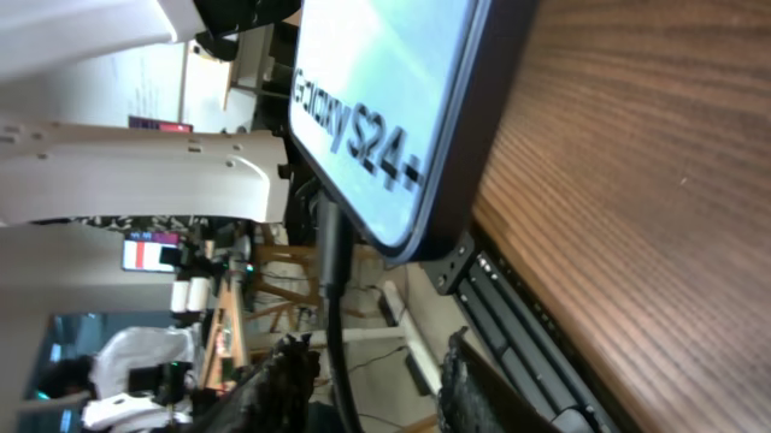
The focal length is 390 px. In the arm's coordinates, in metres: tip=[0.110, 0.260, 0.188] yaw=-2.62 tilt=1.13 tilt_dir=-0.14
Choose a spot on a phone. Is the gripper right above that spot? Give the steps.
Phone: at (405, 64)
Going straight down, the gripper lands at: (726, 319)
Error right in the image: about 0.045 m (measured in the arm's xy plane; from this camera angle, the point appears left of the landing spot)
Error up in the image: about 0.048 m
Image right, in the arm's axes = (cos(yaw), sin(yaw)) = (cos(-2.62), sin(-2.62)) = (-0.867, -0.498)
Image up, in the arm's axes = (-sin(yaw), cos(yaw)) = (0.498, -0.867)
Move = error right * image right + error up * image up = 0.045 * (-0.867, -0.498) + 0.048 * (0.498, -0.867) = (-0.015, -0.064) m
Goal = tip + move = (0.110, 0.260) + (-0.015, -0.064) = (0.095, 0.196) m
Distance to move = sqrt((-0.015)^2 + (-0.064)^2) = 0.066 m
Lined up (within 0.02 m)? 0.066 >= 0.02, so no
